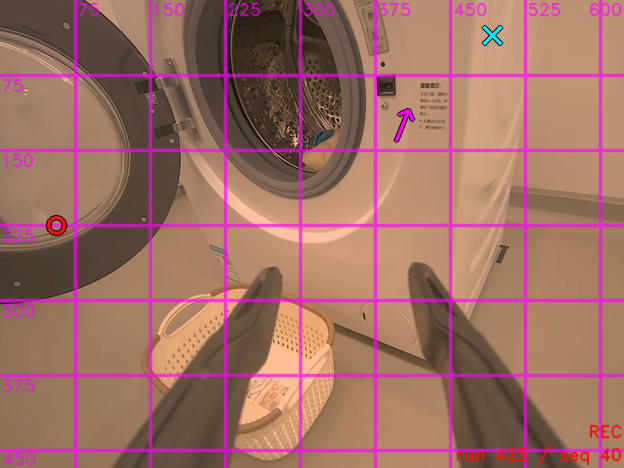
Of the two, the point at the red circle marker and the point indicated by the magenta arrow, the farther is the point at the red circle marker.
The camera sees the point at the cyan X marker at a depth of 12 in.
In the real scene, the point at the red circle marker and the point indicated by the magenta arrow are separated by 20 in, point to point.
